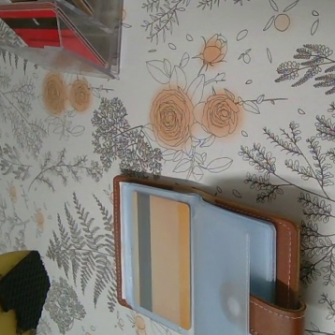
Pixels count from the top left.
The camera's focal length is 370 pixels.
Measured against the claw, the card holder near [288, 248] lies right.
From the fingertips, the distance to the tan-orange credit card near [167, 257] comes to 16.2cm.
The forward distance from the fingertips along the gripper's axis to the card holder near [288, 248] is 6.6cm.
